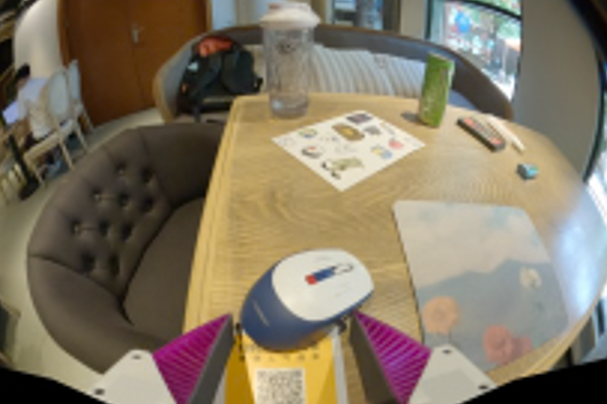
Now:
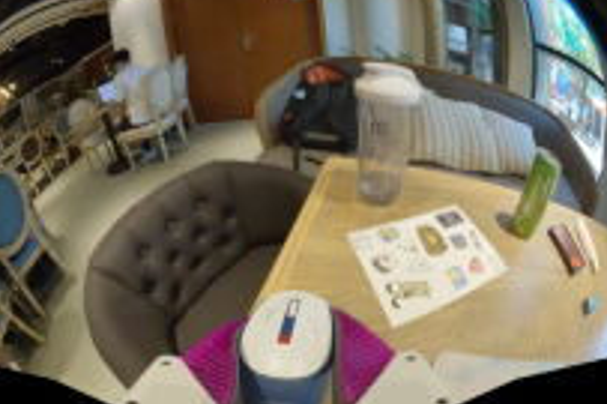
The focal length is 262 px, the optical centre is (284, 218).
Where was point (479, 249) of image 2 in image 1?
[394, 134]
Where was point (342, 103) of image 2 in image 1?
[235, 66]
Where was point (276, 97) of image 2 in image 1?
[171, 72]
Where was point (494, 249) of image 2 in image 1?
[407, 133]
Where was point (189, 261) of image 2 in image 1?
[120, 231]
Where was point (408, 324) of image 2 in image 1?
[353, 187]
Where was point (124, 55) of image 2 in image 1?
[25, 70]
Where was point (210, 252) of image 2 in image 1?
[138, 218]
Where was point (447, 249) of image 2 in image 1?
[364, 136]
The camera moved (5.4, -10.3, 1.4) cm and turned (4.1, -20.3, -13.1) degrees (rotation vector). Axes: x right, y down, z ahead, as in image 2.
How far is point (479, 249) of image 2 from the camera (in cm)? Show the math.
Match in image 1: (394, 134)
Lens distortion: too large to triangulate
Estimated depth ≈ 30.5 cm
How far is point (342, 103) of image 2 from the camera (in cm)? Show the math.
Match in image 1: (235, 66)
Lens distortion: too large to triangulate
Estimated depth ≈ 110.6 cm
